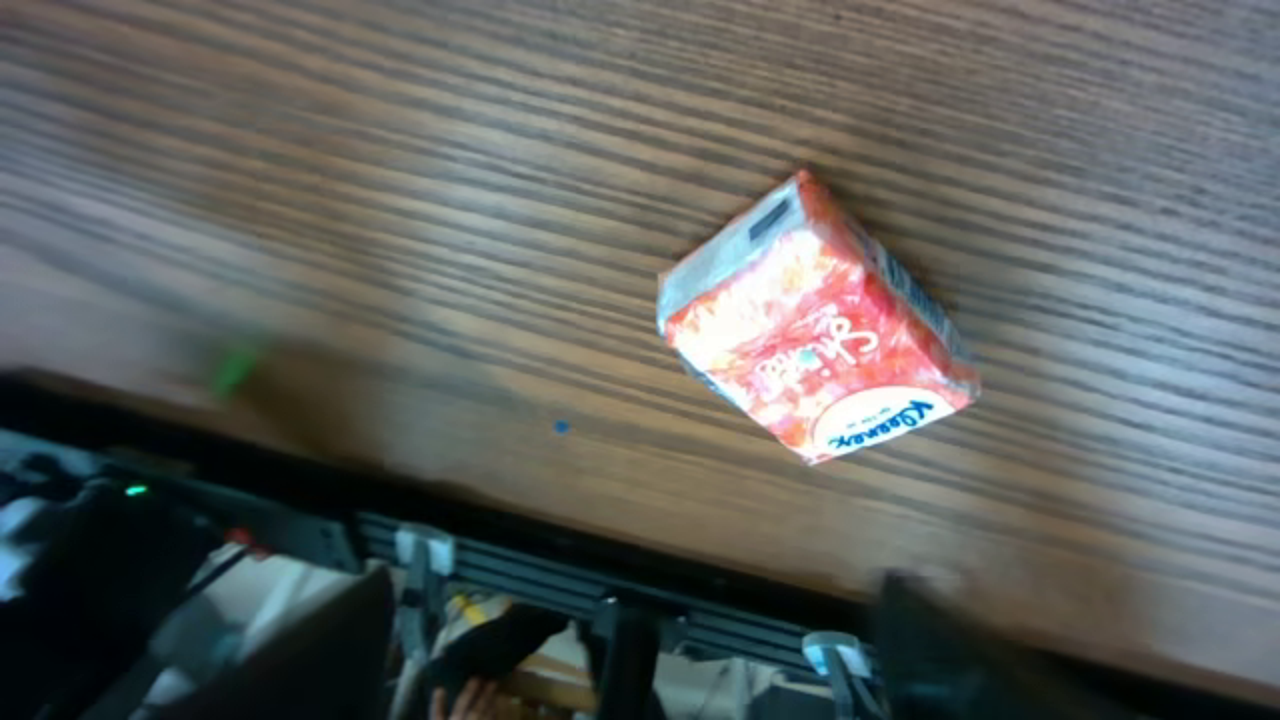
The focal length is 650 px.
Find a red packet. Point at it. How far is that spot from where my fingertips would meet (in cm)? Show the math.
Where the fingertips would meet: pixel (632, 595), depth ~ 9.5 cm
Red packet: pixel (803, 323), depth ~ 16.0 cm
Ahead = object depth - fingertip depth = 16.0 - 9.5 = 6.5 cm
Right of the fingertips ~ 4.2 cm
Down from the fingertips ~ -4.3 cm
Total distance = sqrt(ahead**2 + right**2 + down**2) = sqrt(6.5**2 + 4.2**2 + (-4.3)**2) = 8.9 cm
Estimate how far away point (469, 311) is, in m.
0.22
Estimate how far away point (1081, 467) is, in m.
0.21
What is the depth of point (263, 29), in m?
0.16
